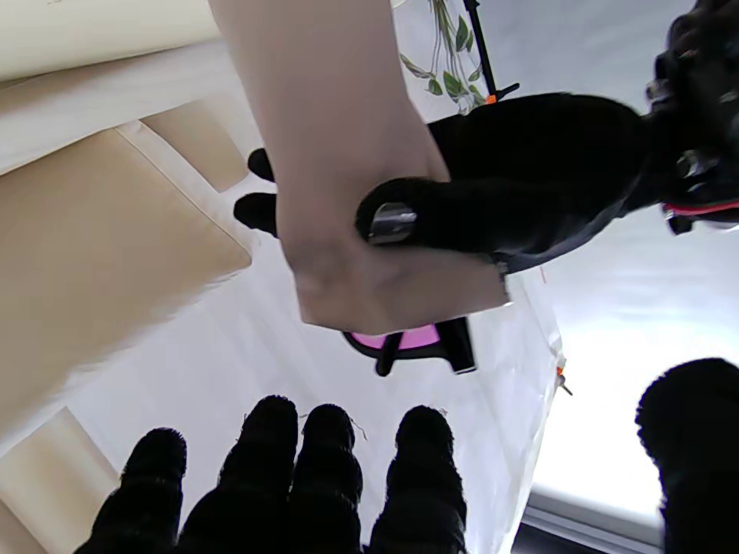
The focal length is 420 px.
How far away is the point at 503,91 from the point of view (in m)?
1.136

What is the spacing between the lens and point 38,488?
0.361 meters

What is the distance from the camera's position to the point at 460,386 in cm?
78.9

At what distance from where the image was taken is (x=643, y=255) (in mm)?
1176

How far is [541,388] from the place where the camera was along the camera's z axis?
46.02 inches

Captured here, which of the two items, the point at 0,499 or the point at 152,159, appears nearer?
the point at 0,499

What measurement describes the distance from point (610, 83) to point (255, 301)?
40.83 inches

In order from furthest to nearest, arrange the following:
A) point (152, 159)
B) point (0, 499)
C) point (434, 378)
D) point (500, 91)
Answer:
point (500, 91) → point (434, 378) → point (152, 159) → point (0, 499)

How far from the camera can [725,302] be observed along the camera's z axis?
116.9 centimetres

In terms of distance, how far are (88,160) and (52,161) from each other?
0.106 ft

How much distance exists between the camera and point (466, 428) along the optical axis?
0.796m

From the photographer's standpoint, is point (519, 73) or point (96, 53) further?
point (519, 73)

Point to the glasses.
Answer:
[412,346]

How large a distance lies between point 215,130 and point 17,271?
0.909 feet

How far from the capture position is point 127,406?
0.406 m

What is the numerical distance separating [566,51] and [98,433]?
4.022 feet

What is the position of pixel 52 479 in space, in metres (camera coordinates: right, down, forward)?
(-0.304, 0.196, 0.369)

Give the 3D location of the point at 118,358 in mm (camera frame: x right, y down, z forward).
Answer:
(-255, 83, 400)
